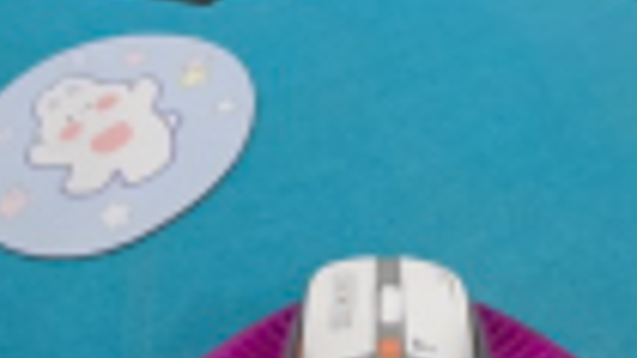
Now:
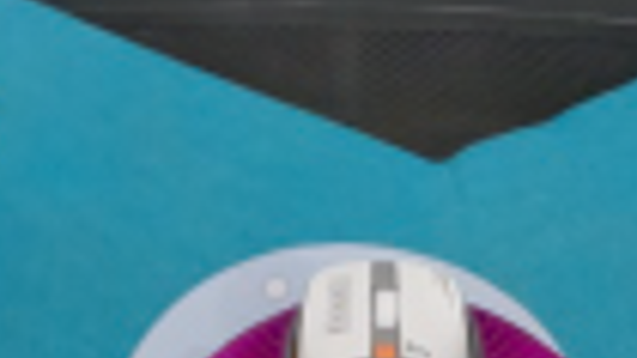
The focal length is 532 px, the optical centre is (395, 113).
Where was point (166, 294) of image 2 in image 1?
[18, 80]
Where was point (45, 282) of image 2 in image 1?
out of view
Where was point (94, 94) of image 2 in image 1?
out of view
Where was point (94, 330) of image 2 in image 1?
out of view
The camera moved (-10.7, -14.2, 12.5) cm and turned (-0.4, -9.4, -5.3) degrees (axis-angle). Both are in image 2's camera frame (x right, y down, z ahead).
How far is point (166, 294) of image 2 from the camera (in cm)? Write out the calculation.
Match in image 1: (18, 80)
Lens distortion: too large to triangulate
Depth by eye ~ 24.0 cm
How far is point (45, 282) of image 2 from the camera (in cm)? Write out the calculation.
Match in image 1: out of view, so can't triangulate
Depth by eye ~ 23.3 cm
